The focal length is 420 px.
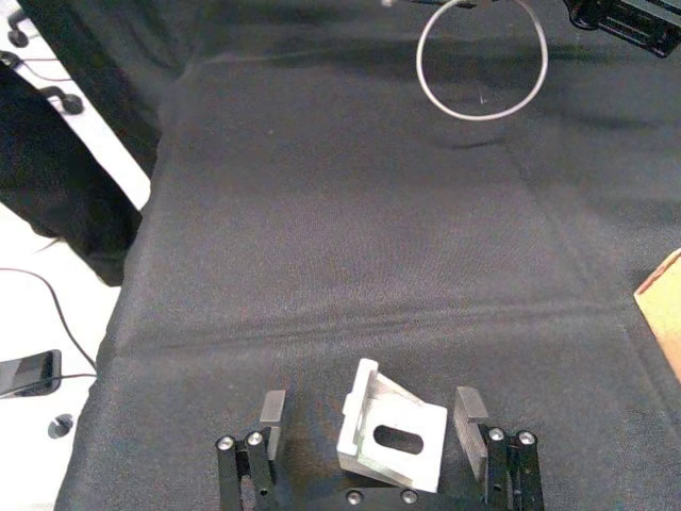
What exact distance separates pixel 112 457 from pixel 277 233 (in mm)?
139

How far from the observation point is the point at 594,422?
0.18m

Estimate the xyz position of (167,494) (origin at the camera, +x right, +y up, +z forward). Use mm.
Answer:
(-72, -100, 173)

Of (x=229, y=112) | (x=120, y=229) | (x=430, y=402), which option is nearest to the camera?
(x=430, y=402)

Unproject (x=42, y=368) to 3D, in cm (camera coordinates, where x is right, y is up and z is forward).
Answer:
(-53.4, -20.2, 74.5)

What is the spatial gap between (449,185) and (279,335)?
0.479 feet

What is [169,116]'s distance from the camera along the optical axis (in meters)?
0.33

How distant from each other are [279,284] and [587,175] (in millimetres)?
213

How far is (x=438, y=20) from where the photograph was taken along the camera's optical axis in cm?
39.4

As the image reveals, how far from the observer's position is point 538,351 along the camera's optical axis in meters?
0.20

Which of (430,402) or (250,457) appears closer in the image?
(250,457)

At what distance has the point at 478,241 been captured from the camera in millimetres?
245

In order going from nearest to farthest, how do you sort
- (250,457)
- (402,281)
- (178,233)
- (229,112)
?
1. (250,457)
2. (402,281)
3. (178,233)
4. (229,112)

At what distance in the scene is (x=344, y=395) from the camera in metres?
0.20

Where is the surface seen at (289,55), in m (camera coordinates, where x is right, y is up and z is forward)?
(-0.044, 0.177, 0.368)

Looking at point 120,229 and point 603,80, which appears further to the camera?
point 120,229

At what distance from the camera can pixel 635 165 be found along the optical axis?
0.28 m

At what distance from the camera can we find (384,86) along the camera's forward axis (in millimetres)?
337

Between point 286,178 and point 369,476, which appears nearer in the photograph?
point 369,476

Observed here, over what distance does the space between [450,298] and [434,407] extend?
0.06 meters

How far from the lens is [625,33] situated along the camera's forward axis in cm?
22.0

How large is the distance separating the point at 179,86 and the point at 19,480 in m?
0.59

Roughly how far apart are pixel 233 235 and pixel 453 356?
14.3cm
